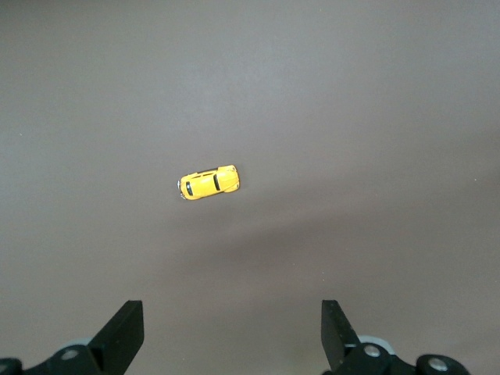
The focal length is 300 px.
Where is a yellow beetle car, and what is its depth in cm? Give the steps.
Pixel: (207, 183)
Endpoints: (179, 189), (238, 176)
Apparent size = sqrt((238 - 179)^2 + (189 - 176)^2) = 60 px
Physical size ≈ 11.0 cm
Distance = focal length * physical size / apparent size = 300 * 11.0 / 60 = 55.0 cm
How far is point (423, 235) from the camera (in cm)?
58.6
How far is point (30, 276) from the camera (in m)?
0.588
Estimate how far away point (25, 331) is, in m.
0.608
